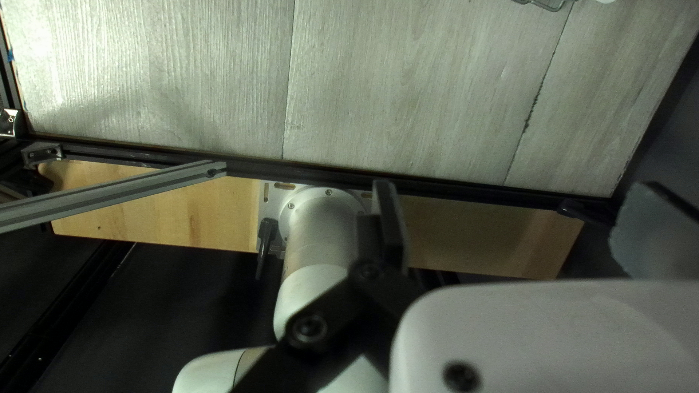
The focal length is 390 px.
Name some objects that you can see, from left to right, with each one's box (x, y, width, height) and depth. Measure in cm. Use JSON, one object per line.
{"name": "light wooden board", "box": [2, 0, 292, 158], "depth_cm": 45.8}
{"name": "light wooden board", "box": [40, 161, 219, 91], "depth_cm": 55.4}
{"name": "black clamp", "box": [255, 218, 24, 62], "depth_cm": 55.6}
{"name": "light wooden board", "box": [284, 0, 285, 184], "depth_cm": 47.7}
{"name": "light wooden board", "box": [402, 196, 181, 83], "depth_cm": 58.7}
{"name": "light wooden board", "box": [505, 0, 194, 196], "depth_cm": 47.1}

